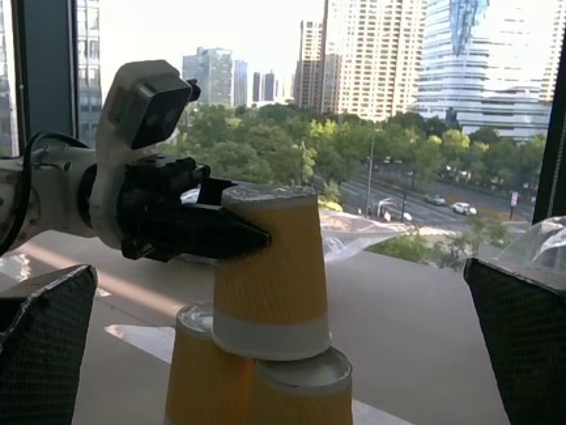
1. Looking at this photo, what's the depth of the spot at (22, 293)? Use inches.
2.9 in.
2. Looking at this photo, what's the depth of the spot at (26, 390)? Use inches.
2.6 in.
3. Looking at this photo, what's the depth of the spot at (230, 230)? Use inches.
10.5 in.
